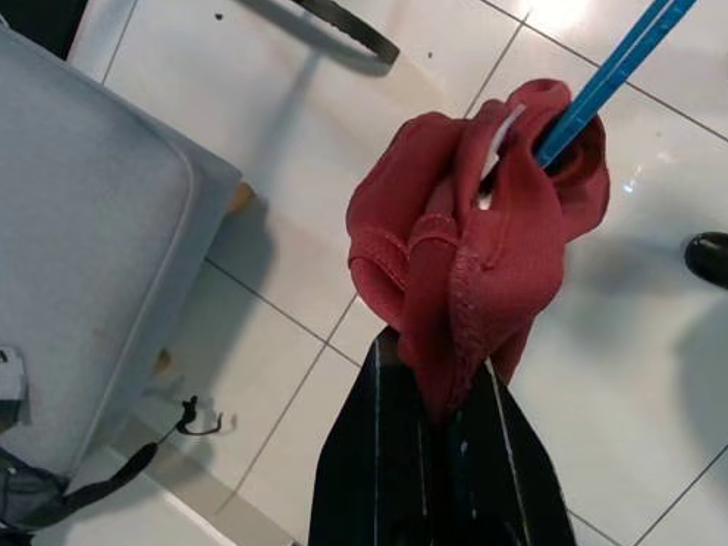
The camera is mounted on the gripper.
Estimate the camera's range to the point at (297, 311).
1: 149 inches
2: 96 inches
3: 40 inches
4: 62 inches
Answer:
3
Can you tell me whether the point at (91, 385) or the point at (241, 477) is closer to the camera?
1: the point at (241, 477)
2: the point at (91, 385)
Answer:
2
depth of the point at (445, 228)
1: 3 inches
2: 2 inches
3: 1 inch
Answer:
1
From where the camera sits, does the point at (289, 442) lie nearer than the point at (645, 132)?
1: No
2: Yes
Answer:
1
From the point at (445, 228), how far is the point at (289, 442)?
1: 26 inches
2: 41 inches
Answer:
2
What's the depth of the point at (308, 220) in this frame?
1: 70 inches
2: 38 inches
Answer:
2
